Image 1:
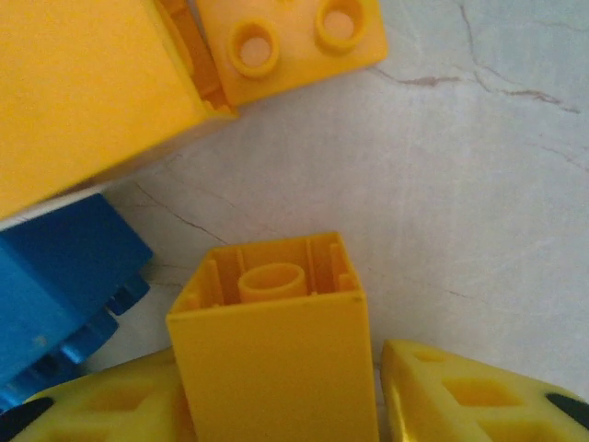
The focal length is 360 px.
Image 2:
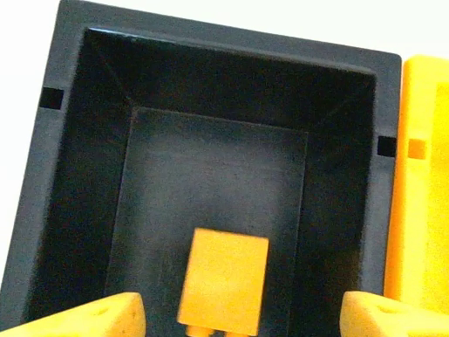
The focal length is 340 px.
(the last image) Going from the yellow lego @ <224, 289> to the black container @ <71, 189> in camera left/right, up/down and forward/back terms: 5 cm left, 4 cm up and 3 cm back.
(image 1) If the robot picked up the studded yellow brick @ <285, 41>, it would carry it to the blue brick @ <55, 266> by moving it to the left in the frame.
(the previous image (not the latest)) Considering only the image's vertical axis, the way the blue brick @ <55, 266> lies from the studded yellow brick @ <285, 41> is down.
